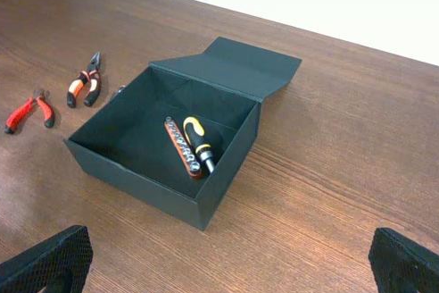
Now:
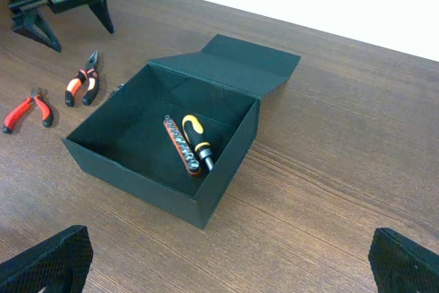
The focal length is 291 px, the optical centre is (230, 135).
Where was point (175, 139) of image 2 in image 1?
[176, 141]
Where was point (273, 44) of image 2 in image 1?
[274, 47]
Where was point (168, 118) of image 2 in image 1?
[169, 120]
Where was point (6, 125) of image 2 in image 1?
[8, 126]
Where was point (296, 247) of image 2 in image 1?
[296, 250]
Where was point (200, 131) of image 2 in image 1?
[201, 133]
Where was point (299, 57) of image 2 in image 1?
[300, 61]
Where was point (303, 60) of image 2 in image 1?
[304, 63]
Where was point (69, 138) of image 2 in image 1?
[70, 139]
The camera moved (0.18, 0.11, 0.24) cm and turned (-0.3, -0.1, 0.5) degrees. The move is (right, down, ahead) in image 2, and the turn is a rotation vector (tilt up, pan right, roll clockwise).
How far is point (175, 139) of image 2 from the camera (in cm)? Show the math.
Same point in image 1: (176, 141)
Lens distortion: small
Corrected for the turn = (176, 141) rotated by (0.3, 0.1, -0.5) degrees = (177, 140)
Parallax in x = 177 - 175 = 2 px, too small to triangulate
Depth by eye ≈ 44.4 cm
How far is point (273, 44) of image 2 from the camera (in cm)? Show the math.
Same point in image 1: (274, 47)
Lens distortion: small
Corrected for the turn = (274, 47) rotated by (0.3, 0.1, -0.5) degrees = (274, 45)
Parallax in x = 274 - 273 = 1 px, too small to triangulate
Depth by eye ≈ 65.5 cm
